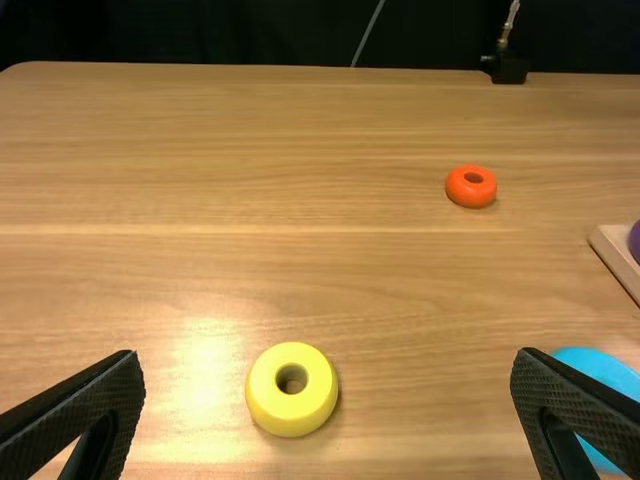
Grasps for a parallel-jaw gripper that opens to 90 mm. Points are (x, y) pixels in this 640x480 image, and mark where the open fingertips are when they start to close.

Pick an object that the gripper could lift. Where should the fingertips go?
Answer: [[227, 400], [356, 390]]

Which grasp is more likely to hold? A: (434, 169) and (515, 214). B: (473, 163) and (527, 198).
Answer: A

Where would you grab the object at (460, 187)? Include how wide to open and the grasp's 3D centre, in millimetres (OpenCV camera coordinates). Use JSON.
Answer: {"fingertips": [[433, 181], [506, 203]], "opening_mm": 65, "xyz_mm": [129, -41, 346]}

